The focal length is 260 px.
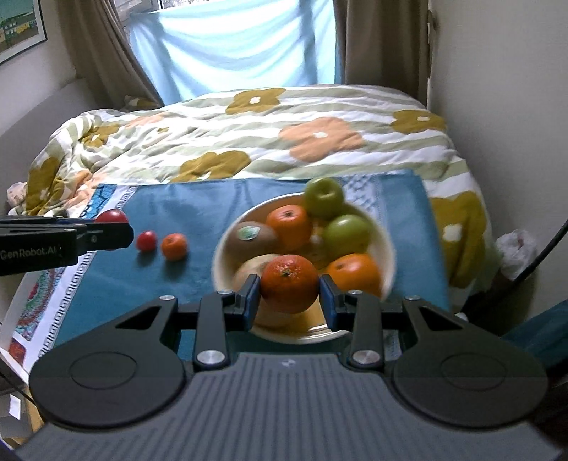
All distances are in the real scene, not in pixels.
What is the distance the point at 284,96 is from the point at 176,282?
1034mm

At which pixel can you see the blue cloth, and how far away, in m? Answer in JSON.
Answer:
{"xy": [199, 209], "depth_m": 0.407}

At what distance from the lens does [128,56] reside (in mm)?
1239

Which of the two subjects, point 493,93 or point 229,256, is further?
point 493,93

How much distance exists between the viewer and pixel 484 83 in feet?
2.210

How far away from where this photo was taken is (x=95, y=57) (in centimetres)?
116.6

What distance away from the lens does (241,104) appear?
114.9cm

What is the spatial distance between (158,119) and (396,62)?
4.195ft

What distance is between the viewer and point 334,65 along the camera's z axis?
1388mm

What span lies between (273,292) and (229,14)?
1.638 m

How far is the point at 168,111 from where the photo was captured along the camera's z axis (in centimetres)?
116.9

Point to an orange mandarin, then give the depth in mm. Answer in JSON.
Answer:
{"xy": [289, 284], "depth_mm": 124}

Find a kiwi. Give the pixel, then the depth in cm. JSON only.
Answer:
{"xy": [250, 235], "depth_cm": 27.8}

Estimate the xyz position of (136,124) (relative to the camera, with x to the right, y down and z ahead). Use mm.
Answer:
(-759, -471, 1121)

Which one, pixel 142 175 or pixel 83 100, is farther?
pixel 83 100

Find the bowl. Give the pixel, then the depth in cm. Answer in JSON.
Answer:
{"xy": [222, 255], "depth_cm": 29.8}

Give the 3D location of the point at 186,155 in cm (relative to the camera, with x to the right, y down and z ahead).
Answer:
(-37.2, -23.1, 91.8)

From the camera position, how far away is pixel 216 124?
1.056 meters

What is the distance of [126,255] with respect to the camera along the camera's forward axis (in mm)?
354

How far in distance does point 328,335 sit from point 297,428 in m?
0.198

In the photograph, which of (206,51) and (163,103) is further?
(163,103)

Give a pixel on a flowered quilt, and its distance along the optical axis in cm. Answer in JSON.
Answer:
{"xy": [249, 131], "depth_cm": 94.8}
